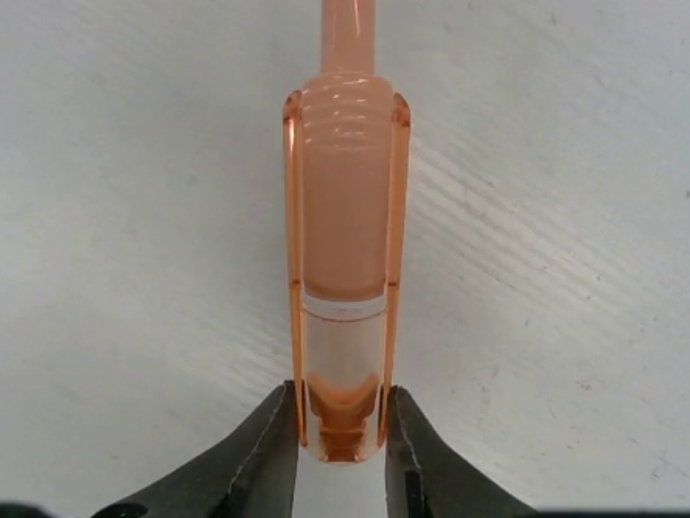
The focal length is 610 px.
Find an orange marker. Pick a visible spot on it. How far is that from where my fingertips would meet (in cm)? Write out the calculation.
Where the fingertips would meet: pixel (342, 402), depth ≈ 14.9 cm
Orange marker: pixel (345, 123), depth ≈ 12.6 cm
Forward = object depth − fingertip depth = 12.6 − 14.9 = -2.3 cm
Right of the fingertips ≈ 0.2 cm
Down from the fingertips ≈ -6.0 cm
Straight-line distance = √(forward² + right² + down²) = √((-2.3)² + 0.2² + (-6.0)²) = 6.4 cm
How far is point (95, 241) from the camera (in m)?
0.195
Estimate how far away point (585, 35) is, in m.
0.183
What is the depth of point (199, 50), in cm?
18.5
